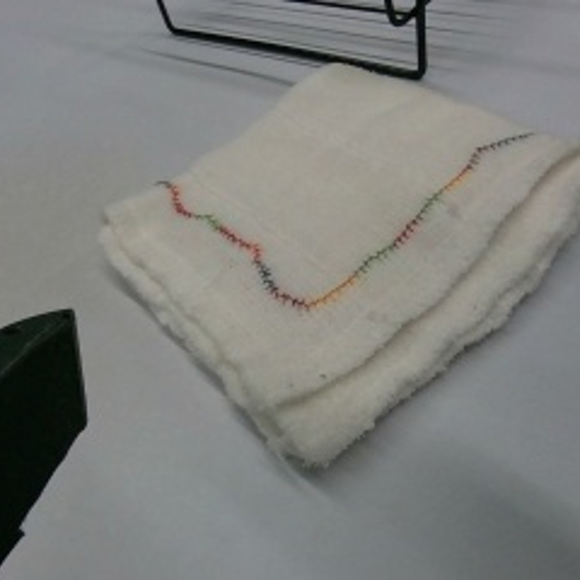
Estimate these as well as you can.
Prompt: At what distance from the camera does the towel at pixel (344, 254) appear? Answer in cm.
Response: It's 17.8 cm away.

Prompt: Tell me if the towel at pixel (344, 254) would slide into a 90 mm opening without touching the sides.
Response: No

